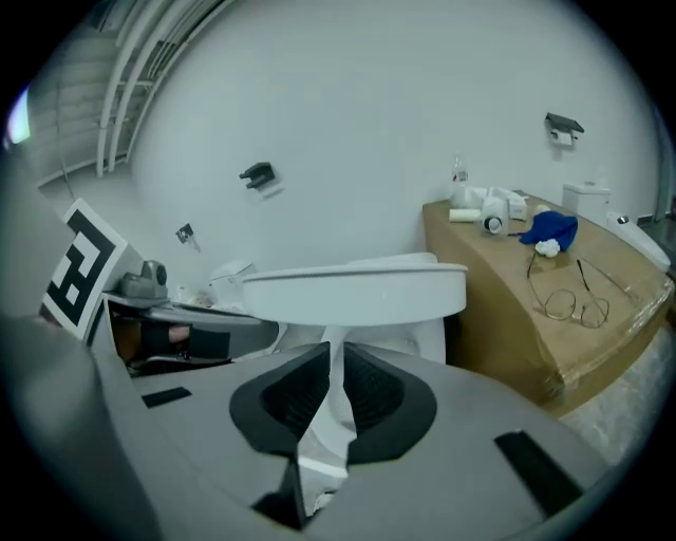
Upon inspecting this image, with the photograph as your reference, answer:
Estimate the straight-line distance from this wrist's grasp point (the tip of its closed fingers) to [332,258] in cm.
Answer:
89.6

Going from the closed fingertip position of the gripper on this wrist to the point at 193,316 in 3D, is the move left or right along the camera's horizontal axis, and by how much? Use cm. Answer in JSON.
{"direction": "left", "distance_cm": 8.1}

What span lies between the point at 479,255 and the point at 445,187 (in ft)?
1.81

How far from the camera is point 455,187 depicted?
54.1 centimetres

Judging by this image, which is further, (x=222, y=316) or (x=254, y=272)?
(x=254, y=272)

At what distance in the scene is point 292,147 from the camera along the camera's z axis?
70.0cm

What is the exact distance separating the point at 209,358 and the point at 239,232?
4.029 ft

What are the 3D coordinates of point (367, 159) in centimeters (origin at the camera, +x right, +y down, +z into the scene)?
(14.2, -51.6, 66.2)

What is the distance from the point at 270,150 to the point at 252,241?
62.7 cm

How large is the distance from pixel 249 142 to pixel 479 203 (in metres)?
1.15

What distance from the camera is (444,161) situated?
573mm

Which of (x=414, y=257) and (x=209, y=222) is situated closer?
(x=414, y=257)

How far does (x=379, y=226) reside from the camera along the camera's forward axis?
32.28 inches

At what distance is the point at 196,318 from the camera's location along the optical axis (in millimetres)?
77

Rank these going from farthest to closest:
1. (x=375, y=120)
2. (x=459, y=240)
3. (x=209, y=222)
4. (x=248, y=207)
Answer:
(x=209, y=222) > (x=248, y=207) > (x=375, y=120) > (x=459, y=240)

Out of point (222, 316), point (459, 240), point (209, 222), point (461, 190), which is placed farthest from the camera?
point (209, 222)

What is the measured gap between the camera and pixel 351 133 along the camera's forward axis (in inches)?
24.19

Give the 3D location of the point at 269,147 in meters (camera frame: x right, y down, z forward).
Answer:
(-0.369, -0.665, 0.718)

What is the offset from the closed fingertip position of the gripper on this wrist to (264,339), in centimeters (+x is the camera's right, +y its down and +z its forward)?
(-5.0, 0.3, 0.7)

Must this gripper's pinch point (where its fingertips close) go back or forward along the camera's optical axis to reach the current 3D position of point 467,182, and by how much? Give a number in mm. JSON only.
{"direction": "forward", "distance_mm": 393}

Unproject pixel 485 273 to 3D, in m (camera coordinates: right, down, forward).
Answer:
(0.291, 0.010, 0.247)

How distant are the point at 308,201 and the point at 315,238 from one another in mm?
221

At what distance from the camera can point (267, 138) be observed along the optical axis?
2.272ft

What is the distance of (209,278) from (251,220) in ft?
3.44

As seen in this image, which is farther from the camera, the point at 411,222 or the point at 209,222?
the point at 209,222

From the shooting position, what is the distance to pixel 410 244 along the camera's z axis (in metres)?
0.83

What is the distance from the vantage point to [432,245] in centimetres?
62.8
